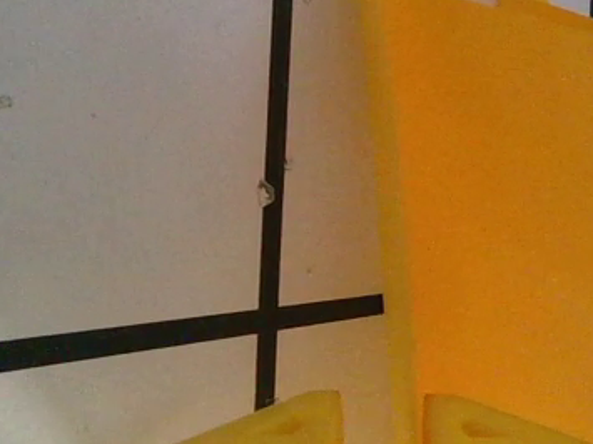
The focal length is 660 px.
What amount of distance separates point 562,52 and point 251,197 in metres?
0.087

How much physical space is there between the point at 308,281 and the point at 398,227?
2.2 centimetres

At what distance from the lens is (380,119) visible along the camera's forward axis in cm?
12.1

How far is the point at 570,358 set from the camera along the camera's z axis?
155 millimetres

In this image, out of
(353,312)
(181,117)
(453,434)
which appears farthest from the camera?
(353,312)

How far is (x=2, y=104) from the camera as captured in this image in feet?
0.278

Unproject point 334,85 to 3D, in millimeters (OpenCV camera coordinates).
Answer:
(7, -24, 115)

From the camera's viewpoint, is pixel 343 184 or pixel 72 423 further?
pixel 343 184

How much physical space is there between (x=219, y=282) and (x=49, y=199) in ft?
0.094

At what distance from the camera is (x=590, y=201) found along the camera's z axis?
151 mm

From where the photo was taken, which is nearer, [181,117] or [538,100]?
[181,117]

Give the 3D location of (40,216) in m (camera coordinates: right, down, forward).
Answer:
(-0.032, -0.001, 0.089)

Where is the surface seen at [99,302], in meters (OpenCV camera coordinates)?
(-0.027, 0.011, 0.095)

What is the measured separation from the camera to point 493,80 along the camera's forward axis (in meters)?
0.135

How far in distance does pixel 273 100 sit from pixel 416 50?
35mm

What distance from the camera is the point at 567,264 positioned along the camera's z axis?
15.1cm

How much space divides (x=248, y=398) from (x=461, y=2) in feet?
0.284

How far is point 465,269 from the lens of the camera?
0.137 metres

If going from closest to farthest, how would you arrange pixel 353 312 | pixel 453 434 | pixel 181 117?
pixel 453 434
pixel 181 117
pixel 353 312

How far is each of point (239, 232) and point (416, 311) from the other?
43mm

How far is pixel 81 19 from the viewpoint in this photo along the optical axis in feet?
0.292

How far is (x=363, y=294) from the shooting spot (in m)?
0.124

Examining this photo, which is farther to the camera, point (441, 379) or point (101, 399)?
point (441, 379)
